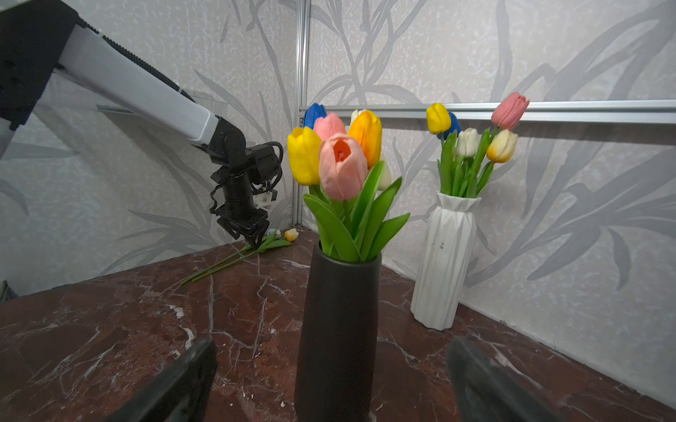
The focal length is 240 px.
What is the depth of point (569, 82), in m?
0.407
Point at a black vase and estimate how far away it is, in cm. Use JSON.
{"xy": [339, 333], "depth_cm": 23.4}
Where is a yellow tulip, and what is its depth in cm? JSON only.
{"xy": [304, 142], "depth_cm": 18.4}
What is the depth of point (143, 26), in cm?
54.1
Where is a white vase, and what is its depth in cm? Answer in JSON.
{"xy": [451, 226], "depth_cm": 40.3}
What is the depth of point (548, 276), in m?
0.461
